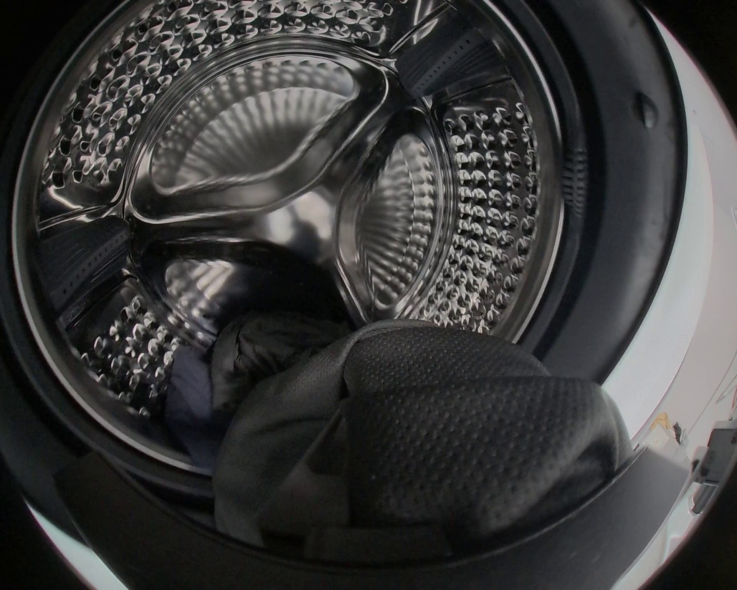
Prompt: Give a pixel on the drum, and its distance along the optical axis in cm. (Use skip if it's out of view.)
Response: [253, 155], 17.6 centimetres

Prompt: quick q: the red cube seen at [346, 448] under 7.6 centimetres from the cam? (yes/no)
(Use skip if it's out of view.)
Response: skip

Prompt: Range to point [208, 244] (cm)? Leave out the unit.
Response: 19.8

